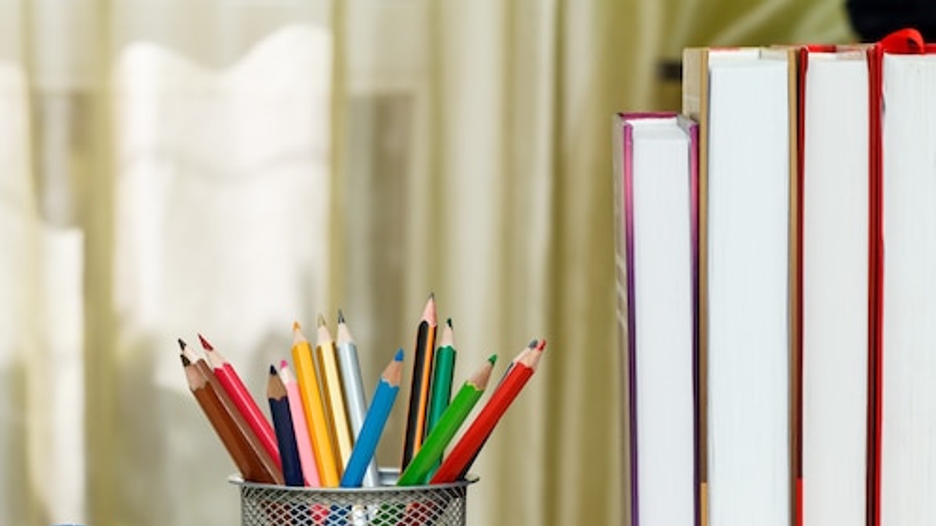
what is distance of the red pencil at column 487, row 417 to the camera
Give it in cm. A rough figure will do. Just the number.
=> 98
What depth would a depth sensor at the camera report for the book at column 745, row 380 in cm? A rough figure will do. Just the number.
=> 99
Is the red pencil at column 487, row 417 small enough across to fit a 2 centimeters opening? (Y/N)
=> Y
